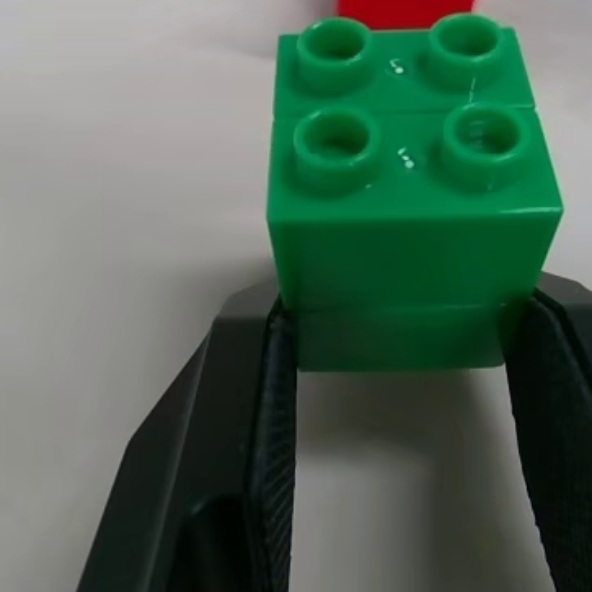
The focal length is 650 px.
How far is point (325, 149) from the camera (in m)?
0.081
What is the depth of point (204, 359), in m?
0.073
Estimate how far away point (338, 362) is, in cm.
9.9
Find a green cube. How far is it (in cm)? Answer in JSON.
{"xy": [413, 199], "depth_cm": 7.6}
